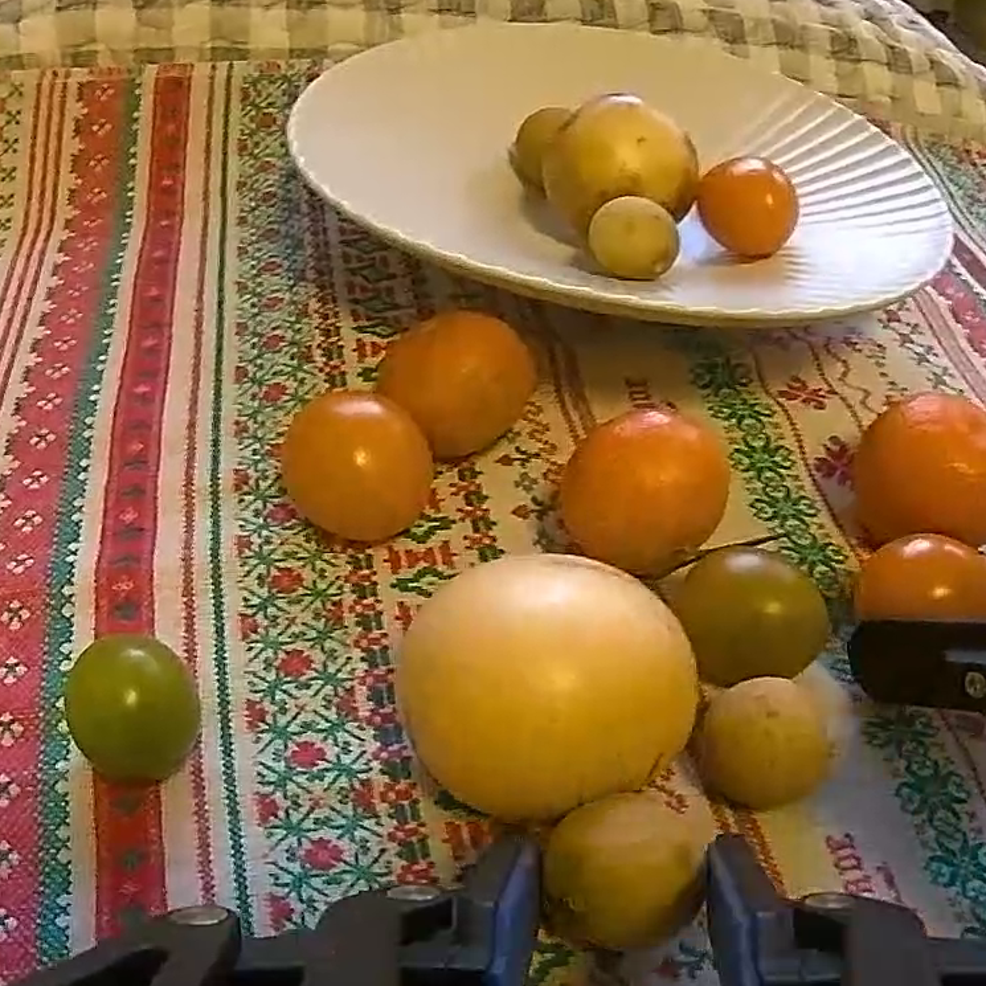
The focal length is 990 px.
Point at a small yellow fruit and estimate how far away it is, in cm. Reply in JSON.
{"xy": [627, 863], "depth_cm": 14.5}
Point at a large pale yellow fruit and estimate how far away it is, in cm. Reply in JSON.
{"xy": [548, 684], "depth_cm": 15.6}
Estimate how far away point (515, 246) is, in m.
0.294
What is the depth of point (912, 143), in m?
0.423
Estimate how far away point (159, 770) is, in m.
0.171
